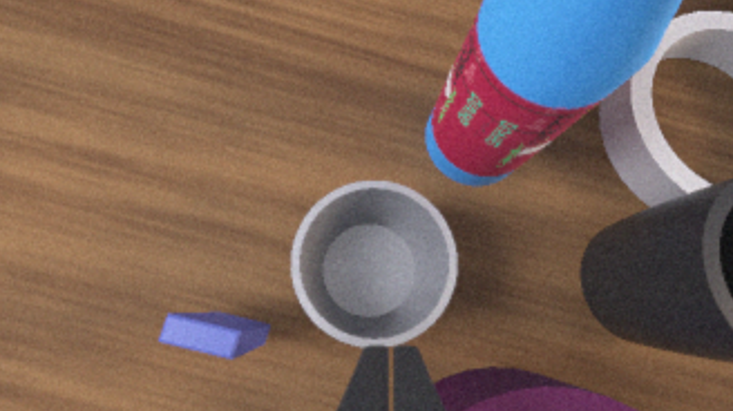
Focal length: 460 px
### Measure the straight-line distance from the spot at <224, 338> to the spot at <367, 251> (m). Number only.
0.070

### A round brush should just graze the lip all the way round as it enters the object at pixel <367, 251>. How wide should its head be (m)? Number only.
0.048

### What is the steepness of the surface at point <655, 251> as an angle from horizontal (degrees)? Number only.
89

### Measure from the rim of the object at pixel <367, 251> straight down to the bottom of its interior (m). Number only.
0.034

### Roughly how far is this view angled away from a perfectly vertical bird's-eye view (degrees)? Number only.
13

